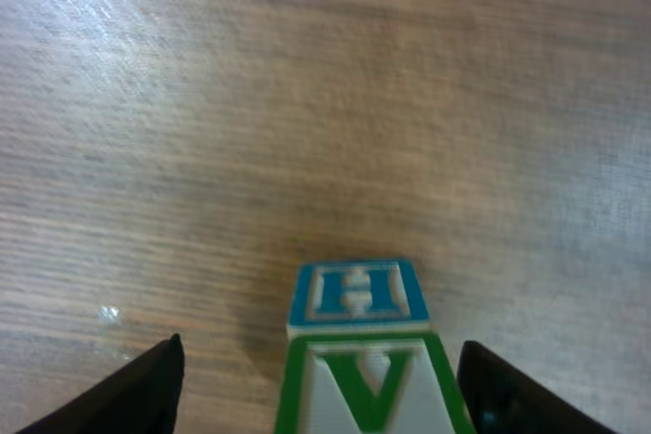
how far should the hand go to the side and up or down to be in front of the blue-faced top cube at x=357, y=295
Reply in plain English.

About 9 millimeters right and 18 millimeters up.

